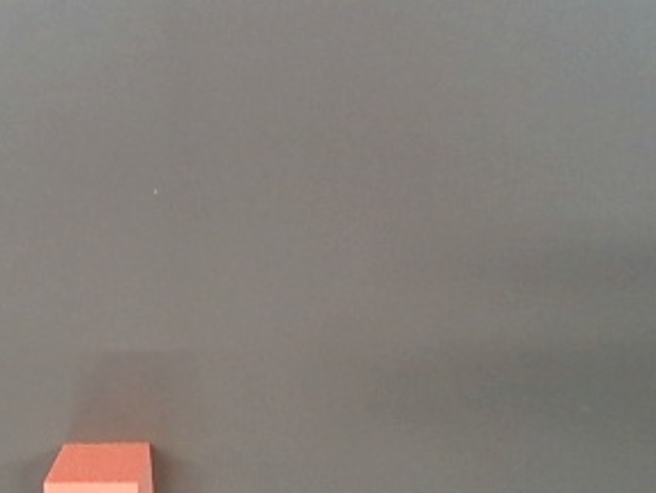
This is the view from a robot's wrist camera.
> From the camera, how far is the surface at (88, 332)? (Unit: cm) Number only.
59.0
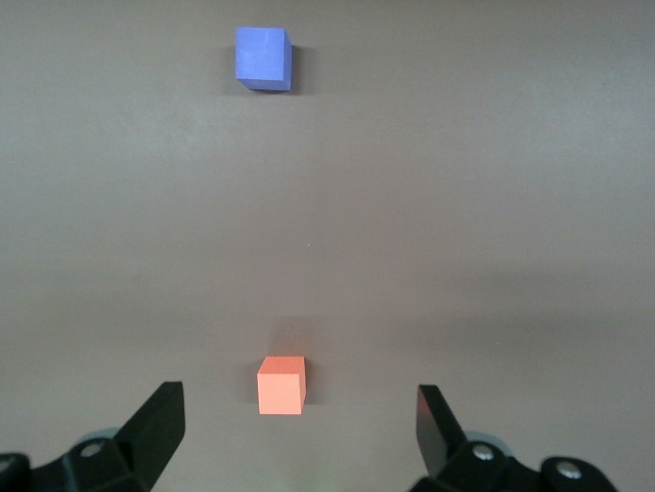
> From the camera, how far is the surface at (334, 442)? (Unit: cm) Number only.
63.6
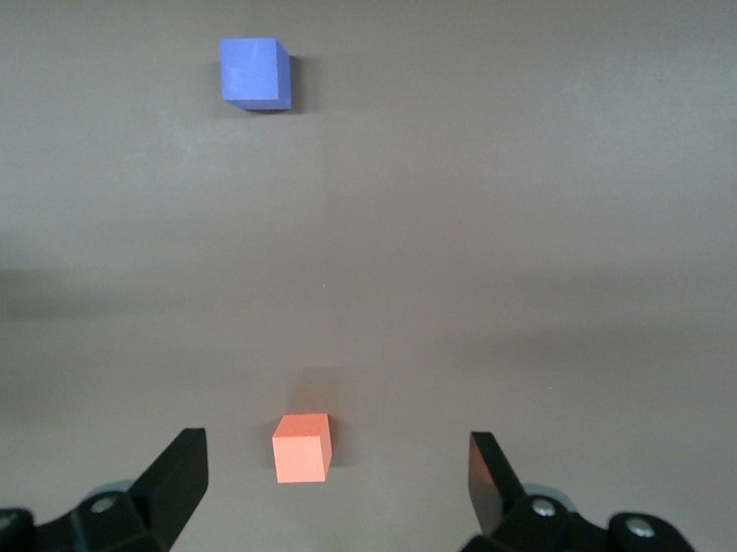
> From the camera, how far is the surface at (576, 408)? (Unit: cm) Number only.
58.2
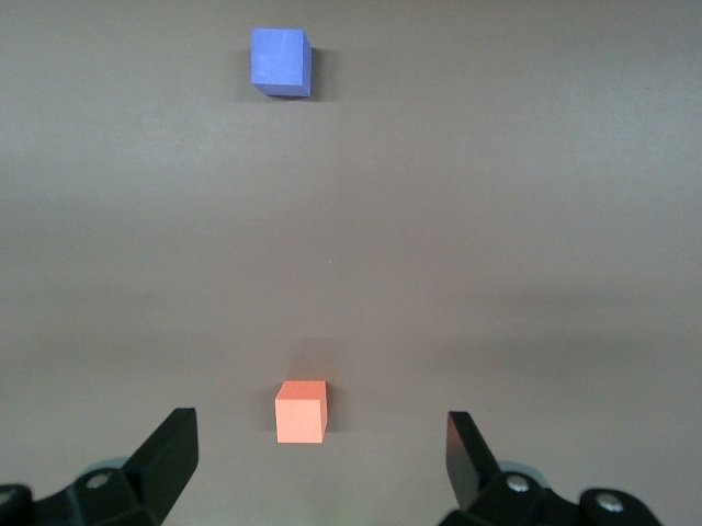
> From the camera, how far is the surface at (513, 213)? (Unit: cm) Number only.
55.9
